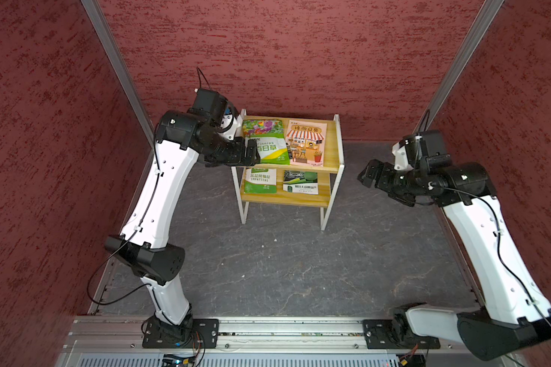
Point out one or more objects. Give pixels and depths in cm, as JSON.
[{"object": "green rose impatiens seed bag", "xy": [259, 179], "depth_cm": 89.2}, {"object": "pink shop picture seed bag", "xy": [307, 138], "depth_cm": 77.5}]
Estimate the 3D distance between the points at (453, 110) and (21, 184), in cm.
132.9
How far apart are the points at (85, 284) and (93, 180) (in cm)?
31.3
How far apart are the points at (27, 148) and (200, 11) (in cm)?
59.5
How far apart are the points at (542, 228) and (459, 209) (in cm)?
45.5
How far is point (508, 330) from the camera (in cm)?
37.4
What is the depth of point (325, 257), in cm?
90.2
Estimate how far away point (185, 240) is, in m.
0.93
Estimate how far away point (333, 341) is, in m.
0.75
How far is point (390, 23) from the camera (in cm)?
86.9
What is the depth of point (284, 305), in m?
0.80
